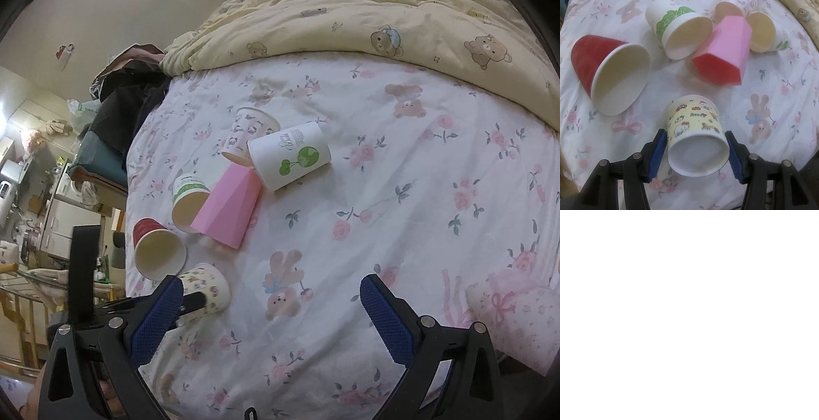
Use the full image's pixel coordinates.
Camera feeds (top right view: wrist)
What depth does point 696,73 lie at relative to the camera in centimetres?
17.1

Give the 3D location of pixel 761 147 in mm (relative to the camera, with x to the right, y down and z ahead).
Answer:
(116, 71, 163)

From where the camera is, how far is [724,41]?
0.117 meters

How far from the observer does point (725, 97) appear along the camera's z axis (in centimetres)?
17.2

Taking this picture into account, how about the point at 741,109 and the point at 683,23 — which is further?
the point at 741,109

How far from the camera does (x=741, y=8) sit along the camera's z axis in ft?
0.420

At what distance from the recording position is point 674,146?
89 mm

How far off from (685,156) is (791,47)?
308 millimetres

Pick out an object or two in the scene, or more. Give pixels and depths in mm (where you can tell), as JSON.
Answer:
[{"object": "pink faceted cup", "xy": [725, 48], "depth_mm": 115}, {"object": "red cup", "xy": [609, 74]}, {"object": "white cup", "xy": [765, 33], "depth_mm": 132}, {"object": "yellow cartoon-print paper cup", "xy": [695, 133], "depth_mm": 87}, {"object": "green-leaf cup", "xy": [678, 33], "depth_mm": 112}]

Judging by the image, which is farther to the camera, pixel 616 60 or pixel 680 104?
pixel 680 104

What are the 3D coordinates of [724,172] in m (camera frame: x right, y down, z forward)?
(0.053, 0.105, 0.161)

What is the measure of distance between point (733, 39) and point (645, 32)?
13.8 centimetres

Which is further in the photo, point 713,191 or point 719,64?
point 713,191

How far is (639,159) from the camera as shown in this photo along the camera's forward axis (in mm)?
73

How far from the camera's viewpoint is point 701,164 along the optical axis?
0.096m

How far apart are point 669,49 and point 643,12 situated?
12.6cm

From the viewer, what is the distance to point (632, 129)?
155 mm

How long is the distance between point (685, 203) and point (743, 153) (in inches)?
5.69
